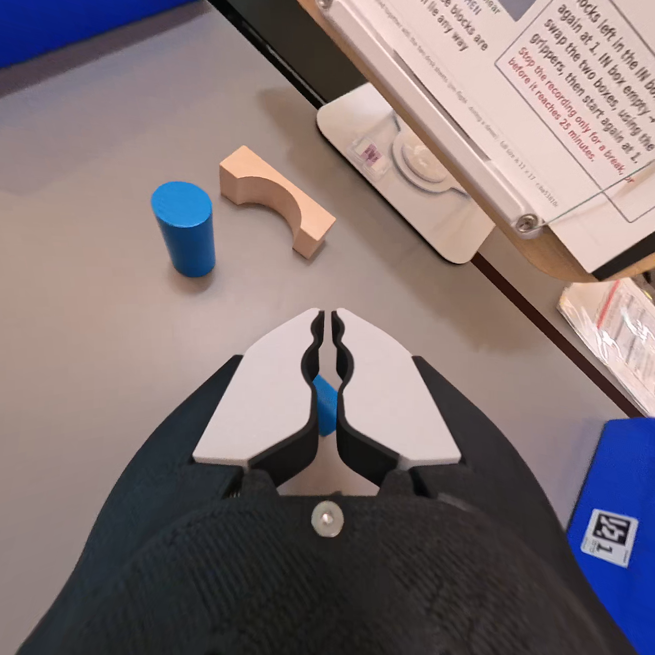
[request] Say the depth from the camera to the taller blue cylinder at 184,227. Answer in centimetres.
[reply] 14.8 centimetres.
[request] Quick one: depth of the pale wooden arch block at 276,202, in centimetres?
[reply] 23.1 centimetres.
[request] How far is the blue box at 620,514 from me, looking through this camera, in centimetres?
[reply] 22.7 centimetres.
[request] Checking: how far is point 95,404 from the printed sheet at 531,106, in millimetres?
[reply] 312 millimetres.
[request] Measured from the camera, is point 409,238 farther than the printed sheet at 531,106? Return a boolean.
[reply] True
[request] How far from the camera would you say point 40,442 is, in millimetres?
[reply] 149 millimetres.
